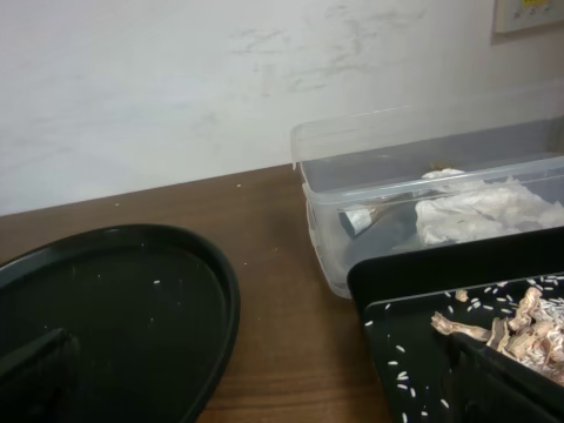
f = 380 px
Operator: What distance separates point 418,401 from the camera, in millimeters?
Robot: 251mm
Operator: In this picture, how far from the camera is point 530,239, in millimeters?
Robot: 314mm
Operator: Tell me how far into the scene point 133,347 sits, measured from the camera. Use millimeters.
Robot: 327mm
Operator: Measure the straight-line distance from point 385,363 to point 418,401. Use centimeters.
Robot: 3.3cm
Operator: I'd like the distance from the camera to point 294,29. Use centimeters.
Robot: 52.9cm
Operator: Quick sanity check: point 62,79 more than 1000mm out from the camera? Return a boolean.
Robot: False
